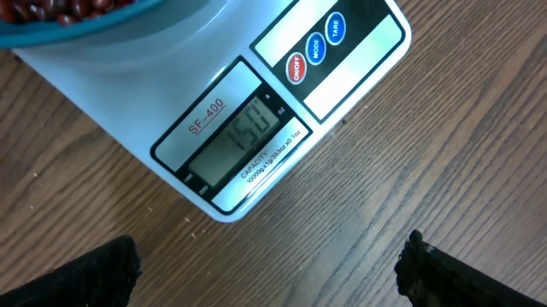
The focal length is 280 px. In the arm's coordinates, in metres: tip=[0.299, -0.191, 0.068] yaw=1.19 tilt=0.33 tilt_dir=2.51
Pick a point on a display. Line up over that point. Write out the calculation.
Display: pixel (244, 140)
Spot straight below the gripper: (263, 199)
Error right in the picture ≈ -0.011 m
Error up in the picture ≈ 0.033 m
Picture right, in the arm's axes = (cos(yaw), sin(yaw)) = (cos(1.19), sin(1.19)) = (0.372, 0.928)
Picture up, in the arm's axes = (-sin(yaw), cos(yaw)) = (-0.928, 0.372)
Move = error right × picture right + error up × picture up = -0.011 × (0.372, 0.928) + 0.033 × (-0.928, 0.372) = (-0.035, 0.002) m
Goal = tip + move = (0.299, -0.191) + (-0.035, 0.002) = (0.264, -0.189) m
Distance to move = √((-0.035)² + 0.002²) = 0.035 m
Lined up before moving (within 0.02 m)? 0.035 ≥ 0.02, so no
